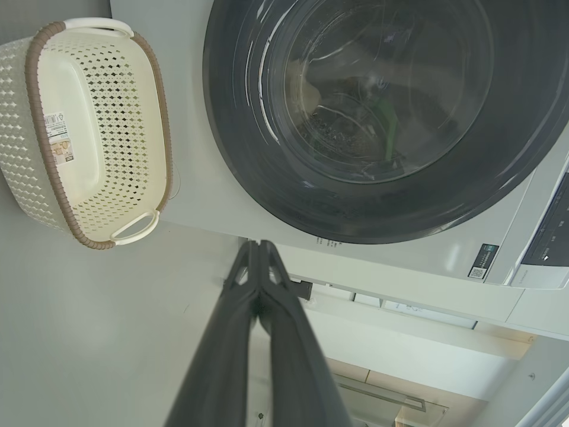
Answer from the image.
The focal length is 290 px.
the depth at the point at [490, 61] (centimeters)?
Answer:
Approx. 37.2 centimeters
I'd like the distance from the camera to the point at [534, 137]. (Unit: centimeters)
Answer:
Approx. 37.9 centimeters
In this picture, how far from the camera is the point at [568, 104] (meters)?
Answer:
Approx. 0.356 meters
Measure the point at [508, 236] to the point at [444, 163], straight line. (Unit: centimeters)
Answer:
Approx. 17.3 centimeters
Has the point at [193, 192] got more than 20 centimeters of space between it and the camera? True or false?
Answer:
True
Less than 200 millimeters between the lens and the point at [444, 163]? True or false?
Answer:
False
